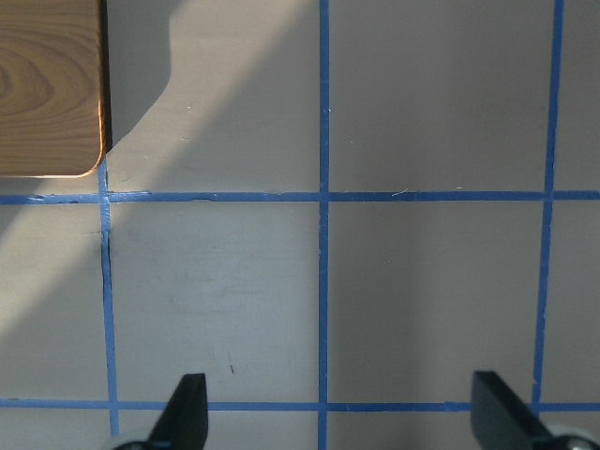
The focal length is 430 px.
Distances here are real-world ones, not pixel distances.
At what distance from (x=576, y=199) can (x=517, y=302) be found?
0.127 m

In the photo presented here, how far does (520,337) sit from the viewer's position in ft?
1.581

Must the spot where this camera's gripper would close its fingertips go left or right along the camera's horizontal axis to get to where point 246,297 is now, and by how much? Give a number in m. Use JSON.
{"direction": "left", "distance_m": 0.077}

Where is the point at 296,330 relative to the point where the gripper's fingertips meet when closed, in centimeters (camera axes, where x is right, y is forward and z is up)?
(-2.0, 32.5, -6.0)

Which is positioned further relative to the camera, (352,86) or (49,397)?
(49,397)

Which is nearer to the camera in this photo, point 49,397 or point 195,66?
point 195,66

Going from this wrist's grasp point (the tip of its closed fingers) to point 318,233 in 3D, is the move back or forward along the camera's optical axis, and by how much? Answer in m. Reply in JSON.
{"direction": "forward", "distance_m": 0.314}

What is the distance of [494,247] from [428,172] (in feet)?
0.357

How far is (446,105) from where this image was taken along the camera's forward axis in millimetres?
458

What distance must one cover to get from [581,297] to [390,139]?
0.275 m

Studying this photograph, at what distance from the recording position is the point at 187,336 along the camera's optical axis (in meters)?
0.488

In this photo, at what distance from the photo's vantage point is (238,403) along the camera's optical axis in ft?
1.625

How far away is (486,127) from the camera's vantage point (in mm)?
460

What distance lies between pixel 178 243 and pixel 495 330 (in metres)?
0.364

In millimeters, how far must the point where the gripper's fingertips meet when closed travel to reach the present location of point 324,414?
370

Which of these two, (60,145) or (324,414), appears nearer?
(60,145)

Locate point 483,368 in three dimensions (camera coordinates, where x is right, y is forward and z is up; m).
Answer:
(0.201, 0.486, -0.163)

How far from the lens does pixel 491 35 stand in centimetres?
45.0

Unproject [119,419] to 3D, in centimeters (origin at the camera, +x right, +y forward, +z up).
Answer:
(-21.3, 50.0, -22.6)

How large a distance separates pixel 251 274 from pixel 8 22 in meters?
0.371

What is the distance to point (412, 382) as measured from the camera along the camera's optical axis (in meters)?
0.489

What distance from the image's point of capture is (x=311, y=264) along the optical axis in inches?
18.81

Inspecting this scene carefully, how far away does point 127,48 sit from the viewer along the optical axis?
457 mm

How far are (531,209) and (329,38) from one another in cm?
28.2

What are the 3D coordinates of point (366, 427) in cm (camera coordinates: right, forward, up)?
(7.1, 49.5, -23.3)
